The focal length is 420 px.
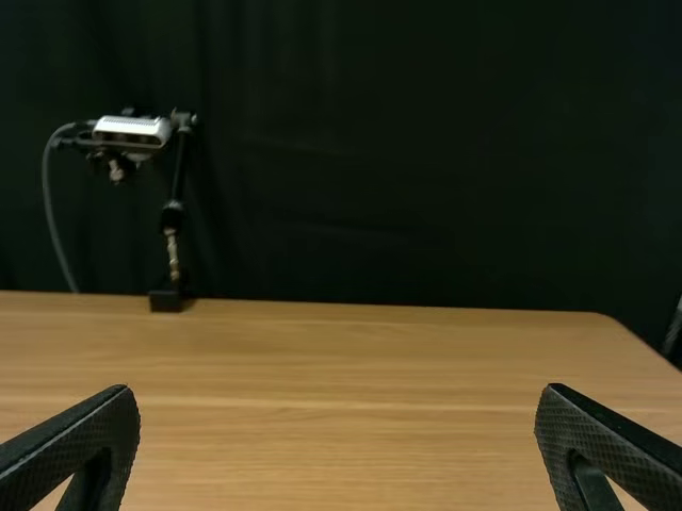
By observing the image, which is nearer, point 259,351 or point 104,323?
point 259,351

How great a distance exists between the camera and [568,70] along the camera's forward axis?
64.5 centimetres

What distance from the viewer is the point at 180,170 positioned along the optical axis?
66.0 cm

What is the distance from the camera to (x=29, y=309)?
60.9 centimetres

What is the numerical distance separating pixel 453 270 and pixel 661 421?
37.9 centimetres

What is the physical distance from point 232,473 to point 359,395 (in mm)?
161

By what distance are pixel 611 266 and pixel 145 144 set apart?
79.4cm

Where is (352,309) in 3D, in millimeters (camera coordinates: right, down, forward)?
(28, 81, 651)

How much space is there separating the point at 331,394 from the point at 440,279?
383mm

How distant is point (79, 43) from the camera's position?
0.647m

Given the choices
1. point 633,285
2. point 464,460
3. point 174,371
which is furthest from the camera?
point 633,285

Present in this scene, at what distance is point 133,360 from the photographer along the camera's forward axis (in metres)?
0.508

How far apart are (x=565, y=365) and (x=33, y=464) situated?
59.7 cm

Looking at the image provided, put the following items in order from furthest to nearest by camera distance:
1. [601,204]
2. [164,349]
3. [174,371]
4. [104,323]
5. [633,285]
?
1. [633,285]
2. [601,204]
3. [104,323]
4. [164,349]
5. [174,371]

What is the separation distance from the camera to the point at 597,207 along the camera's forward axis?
28.24 inches

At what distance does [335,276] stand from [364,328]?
0.193m

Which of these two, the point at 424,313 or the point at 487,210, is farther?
the point at 487,210

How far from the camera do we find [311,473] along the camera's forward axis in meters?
0.369

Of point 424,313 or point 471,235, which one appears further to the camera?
point 471,235

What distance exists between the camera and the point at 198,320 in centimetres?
60.0

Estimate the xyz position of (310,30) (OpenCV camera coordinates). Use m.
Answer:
(-0.036, -0.352, 0.635)

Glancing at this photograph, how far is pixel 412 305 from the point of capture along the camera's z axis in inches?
31.19

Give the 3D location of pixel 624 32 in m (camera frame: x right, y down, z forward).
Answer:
(0.444, -0.344, 0.625)
